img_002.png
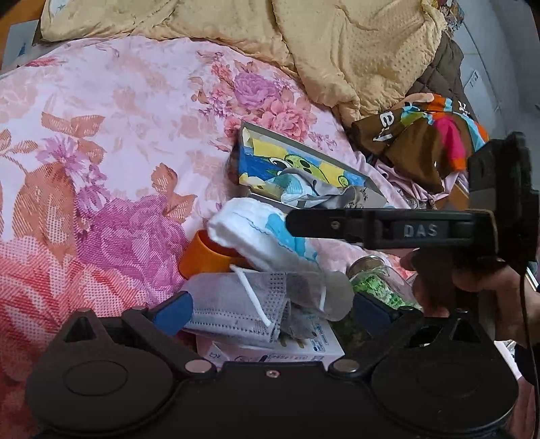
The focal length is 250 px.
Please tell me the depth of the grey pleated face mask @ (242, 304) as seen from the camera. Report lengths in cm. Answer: Roughly 13.1cm from the viewpoint.
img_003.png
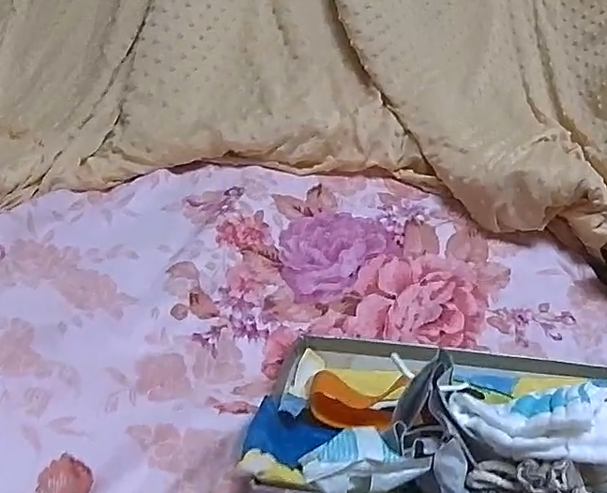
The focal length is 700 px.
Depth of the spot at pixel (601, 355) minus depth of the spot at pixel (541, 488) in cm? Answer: About 27.2cm further away.
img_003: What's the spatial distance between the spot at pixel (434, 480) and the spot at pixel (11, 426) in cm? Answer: roughly 25.9cm
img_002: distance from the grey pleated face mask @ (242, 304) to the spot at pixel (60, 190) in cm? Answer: Close to 12.6cm.
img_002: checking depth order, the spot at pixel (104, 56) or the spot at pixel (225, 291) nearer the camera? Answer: The spot at pixel (225, 291).
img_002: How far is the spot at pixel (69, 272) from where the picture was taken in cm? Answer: Looks like 9.8cm.
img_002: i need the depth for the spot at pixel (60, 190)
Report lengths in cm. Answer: The spot at pixel (60, 190) sits about 10.7cm away.
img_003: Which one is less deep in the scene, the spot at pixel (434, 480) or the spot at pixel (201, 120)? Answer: The nearer one is the spot at pixel (434, 480).
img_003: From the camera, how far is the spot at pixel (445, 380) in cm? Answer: The depth is 43.3cm.
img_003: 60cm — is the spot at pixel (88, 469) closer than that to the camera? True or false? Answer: true
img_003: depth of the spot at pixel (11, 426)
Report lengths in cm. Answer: 37.6cm or so.
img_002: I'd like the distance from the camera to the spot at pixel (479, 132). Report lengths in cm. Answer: Approximately 58.1cm.
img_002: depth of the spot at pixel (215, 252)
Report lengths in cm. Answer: It's roughly 19.4cm from the lens.
